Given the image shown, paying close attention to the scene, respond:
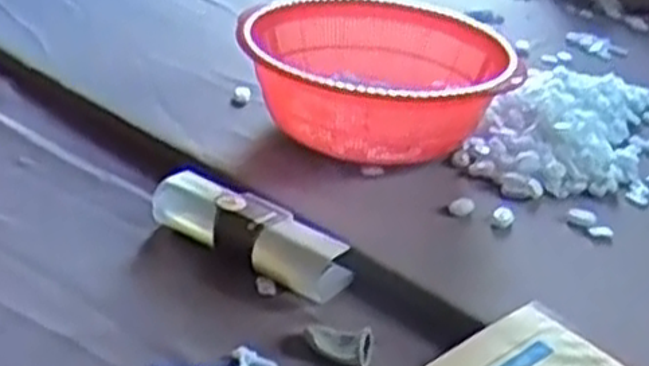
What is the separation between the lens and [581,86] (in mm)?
975

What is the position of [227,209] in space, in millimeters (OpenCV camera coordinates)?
(-70, 19, 698)

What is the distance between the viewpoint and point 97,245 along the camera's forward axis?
0.70m

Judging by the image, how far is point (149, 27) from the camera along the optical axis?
1.09 m

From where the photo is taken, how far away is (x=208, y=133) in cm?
86.8

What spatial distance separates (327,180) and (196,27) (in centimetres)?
36.3

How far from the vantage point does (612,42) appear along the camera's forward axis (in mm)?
1255

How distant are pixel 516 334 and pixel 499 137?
284 mm

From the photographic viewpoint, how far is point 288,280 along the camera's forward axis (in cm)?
66.8

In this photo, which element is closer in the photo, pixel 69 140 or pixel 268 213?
pixel 268 213

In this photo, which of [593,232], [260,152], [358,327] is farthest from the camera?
[260,152]

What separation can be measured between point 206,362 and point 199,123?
13.45 inches

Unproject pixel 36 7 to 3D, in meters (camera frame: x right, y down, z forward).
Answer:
(-0.332, -0.203, 1.118)

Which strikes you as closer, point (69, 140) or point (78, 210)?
point (78, 210)

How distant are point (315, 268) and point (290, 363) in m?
0.09

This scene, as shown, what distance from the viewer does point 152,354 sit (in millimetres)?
592

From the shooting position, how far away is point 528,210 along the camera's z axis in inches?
30.70

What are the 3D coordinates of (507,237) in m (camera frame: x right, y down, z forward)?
(0.143, 0.043, 0.755)

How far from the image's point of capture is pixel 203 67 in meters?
0.99

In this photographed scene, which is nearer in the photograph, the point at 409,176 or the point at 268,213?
the point at 268,213

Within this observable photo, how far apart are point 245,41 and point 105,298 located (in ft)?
0.91

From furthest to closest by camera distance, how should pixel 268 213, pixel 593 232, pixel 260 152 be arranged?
pixel 260 152
pixel 593 232
pixel 268 213

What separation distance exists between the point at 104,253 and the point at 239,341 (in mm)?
141
